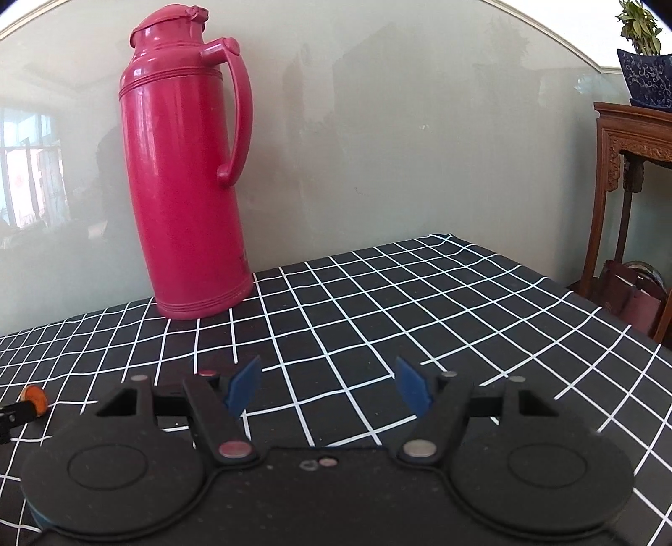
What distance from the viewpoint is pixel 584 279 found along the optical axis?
0.649 meters

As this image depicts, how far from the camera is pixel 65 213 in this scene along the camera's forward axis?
0.334 metres

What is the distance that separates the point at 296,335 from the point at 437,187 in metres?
0.395

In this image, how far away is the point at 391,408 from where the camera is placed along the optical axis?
7.90 inches

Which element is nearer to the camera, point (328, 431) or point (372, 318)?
point (328, 431)

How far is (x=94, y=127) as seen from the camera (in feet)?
1.017

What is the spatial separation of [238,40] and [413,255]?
419mm

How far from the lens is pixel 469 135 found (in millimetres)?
511

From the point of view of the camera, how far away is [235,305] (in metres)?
0.360

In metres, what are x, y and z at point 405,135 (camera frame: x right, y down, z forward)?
(0.127, -0.251, 0.473)

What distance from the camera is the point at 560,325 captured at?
250mm

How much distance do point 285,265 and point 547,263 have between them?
2.394 ft

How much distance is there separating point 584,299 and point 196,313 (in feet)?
1.495

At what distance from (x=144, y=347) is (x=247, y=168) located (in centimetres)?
27.6

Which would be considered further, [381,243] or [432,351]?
[381,243]

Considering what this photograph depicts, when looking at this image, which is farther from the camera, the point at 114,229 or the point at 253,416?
the point at 114,229

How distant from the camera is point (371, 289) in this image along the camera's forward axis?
36.8 cm

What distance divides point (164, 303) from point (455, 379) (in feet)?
1.132

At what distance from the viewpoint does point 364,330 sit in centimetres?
29.2

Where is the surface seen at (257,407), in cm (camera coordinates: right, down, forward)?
(-5.2, 8.8, 21.1)

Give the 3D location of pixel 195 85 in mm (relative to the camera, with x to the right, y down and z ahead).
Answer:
(-140, -207, 256)

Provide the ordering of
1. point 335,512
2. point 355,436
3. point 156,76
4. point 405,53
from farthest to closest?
1. point 405,53
2. point 156,76
3. point 355,436
4. point 335,512

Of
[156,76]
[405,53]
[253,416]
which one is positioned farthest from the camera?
[405,53]
